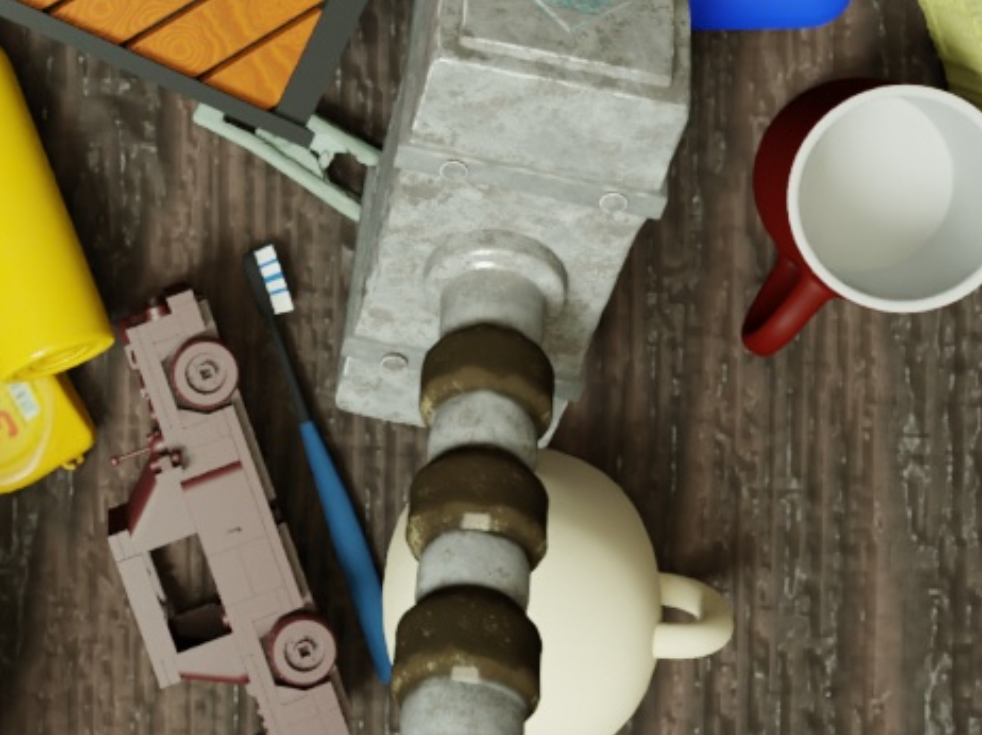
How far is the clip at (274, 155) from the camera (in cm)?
70.4
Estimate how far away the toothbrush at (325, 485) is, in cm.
71.3
